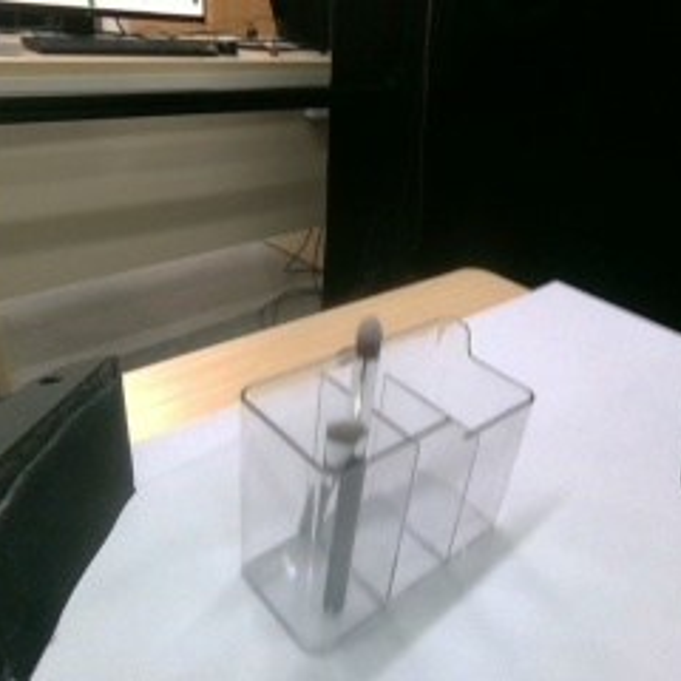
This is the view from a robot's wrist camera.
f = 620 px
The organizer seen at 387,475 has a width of 14.6 cm.
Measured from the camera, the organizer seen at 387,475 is 22.3 cm away.
